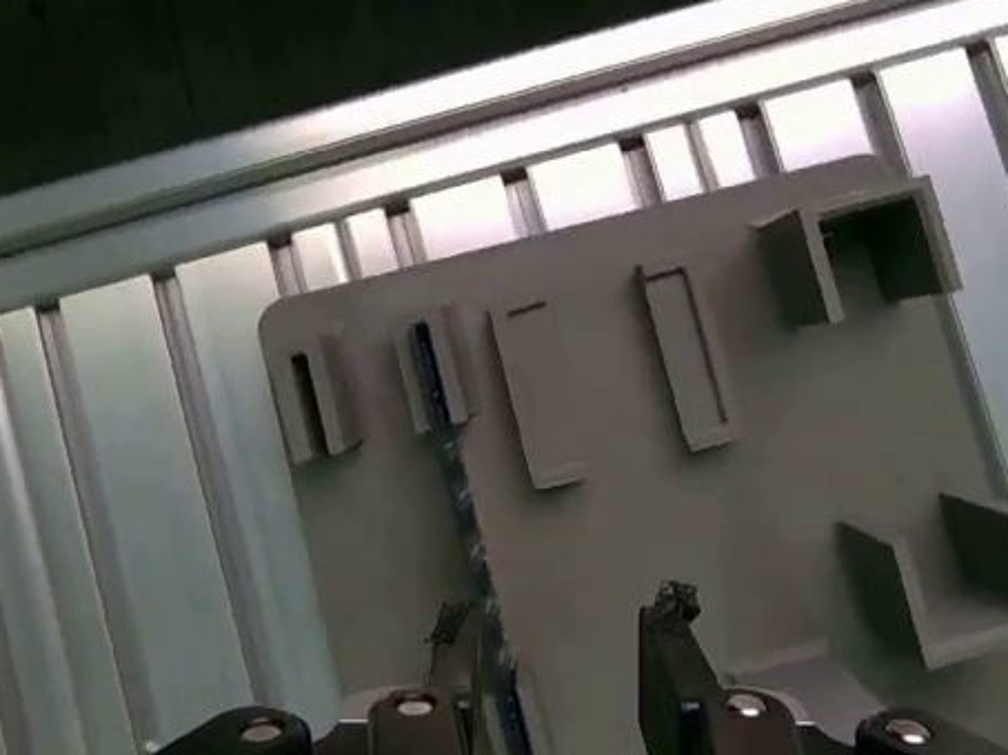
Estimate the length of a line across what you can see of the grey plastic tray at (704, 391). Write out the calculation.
Real size ≈ 20.8 cm
Edge pixels: (328, 616), (983, 454)
Size in pixels = sqrt((983 - 328)^2 + (616 - 454)^2) = 675 px
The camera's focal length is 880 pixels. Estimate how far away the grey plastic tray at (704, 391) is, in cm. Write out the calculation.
Distance = focal length * real size / size in pixels = 880 * 20.8 / 675 = 27.1 cm
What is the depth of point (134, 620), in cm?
27.5
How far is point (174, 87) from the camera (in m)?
1.109
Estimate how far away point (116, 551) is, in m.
0.277
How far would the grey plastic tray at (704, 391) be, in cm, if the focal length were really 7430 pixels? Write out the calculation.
Distance = focal length * real size / size in pixels = 7430 * 20.8 / 675 = 229.0 cm
